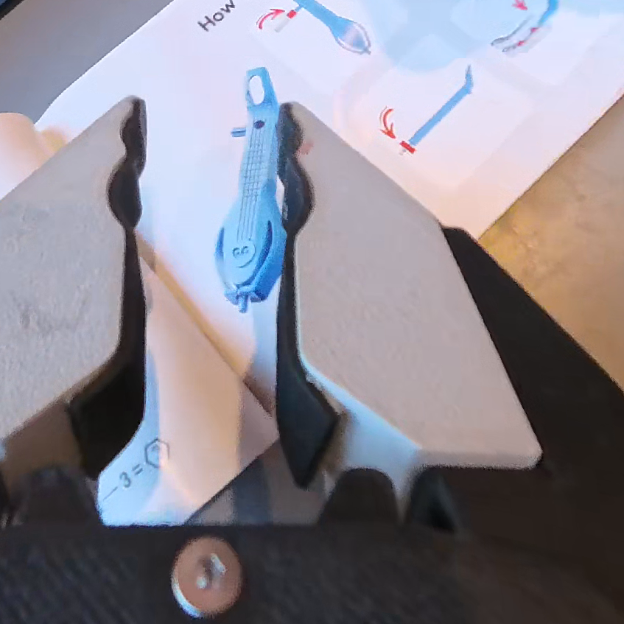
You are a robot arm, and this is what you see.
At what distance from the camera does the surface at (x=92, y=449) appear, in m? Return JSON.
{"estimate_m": 0.07}
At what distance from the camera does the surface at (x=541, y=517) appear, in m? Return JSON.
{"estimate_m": 0.07}
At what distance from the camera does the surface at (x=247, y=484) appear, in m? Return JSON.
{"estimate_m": 0.18}
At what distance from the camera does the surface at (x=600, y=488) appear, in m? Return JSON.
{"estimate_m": 0.07}
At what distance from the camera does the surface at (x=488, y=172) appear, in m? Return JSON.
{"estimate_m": 0.18}
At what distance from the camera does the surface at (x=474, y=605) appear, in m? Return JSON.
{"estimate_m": 0.06}
